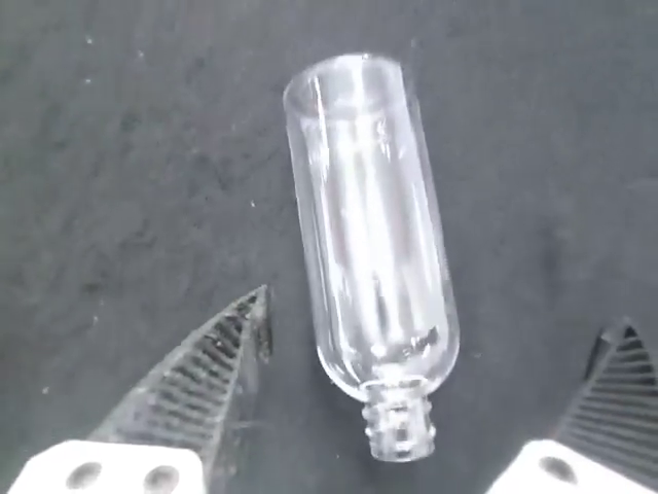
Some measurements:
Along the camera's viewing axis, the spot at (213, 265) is 15.3 centimeters out.
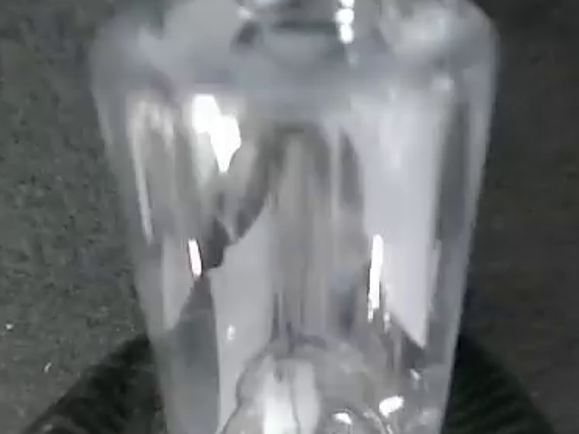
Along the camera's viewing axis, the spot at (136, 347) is 12.9 centimeters out.
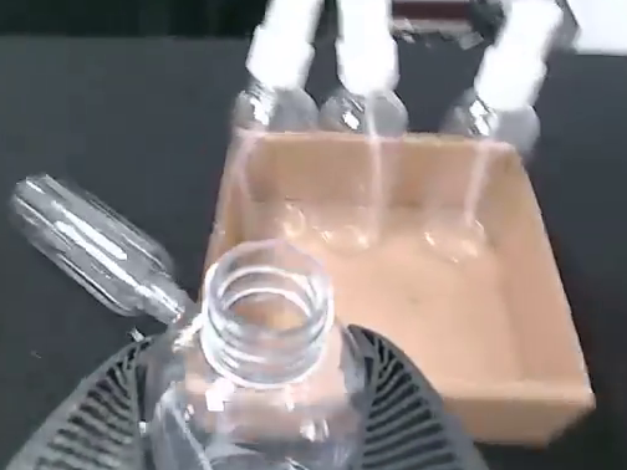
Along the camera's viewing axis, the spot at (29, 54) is 38.6 centimeters out.
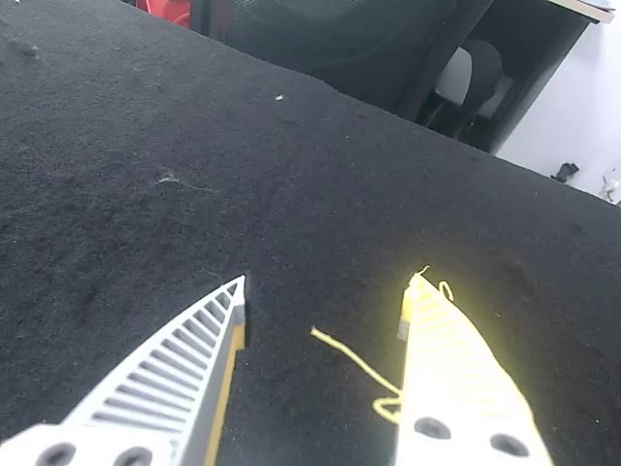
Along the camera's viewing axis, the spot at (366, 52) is 67.2 centimeters out.
